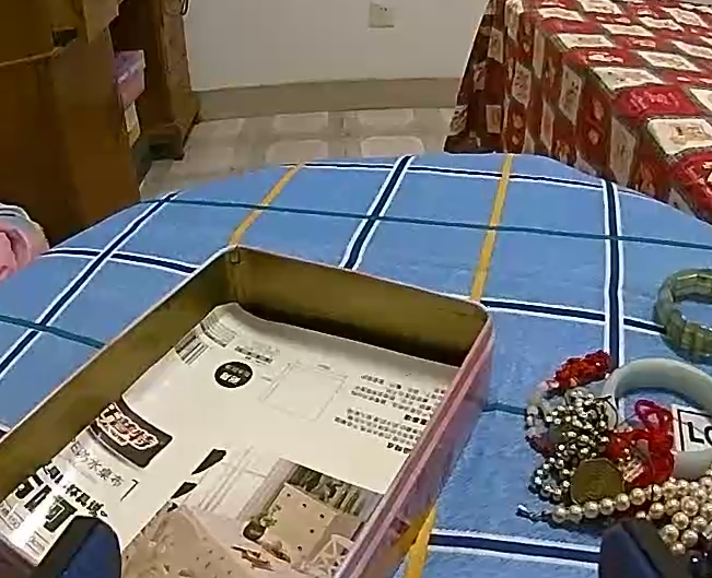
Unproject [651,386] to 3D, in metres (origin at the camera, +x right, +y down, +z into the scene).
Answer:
(0.148, 0.047, 0.312)

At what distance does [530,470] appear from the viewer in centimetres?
27.7

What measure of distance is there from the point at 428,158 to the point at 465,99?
111.3 cm

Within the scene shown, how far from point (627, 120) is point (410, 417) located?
1.883 feet

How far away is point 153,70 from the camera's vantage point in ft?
6.202

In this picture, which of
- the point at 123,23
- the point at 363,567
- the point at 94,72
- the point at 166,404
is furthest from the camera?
the point at 123,23

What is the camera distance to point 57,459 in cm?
27.0

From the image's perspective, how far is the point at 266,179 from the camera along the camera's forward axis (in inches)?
19.71

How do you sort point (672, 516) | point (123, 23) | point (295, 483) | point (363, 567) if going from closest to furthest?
point (363, 567), point (672, 516), point (295, 483), point (123, 23)

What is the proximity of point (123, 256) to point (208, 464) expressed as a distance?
0.188 metres

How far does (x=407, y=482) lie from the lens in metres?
0.228

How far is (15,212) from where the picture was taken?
118.1 centimetres

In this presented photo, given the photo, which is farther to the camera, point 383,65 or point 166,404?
point 383,65

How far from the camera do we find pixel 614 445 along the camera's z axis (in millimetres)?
257

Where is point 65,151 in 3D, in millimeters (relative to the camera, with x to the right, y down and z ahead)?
(-546, -267, 1171)

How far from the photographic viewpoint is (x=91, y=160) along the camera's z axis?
1.280m

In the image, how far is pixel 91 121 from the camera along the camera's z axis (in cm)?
126.8

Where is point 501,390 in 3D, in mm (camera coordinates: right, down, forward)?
(71, 49, 319)

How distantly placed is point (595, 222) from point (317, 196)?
7.60 inches

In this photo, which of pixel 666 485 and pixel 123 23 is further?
pixel 123 23

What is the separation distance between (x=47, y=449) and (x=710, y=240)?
40.8 cm

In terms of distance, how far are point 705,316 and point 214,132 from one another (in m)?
2.090
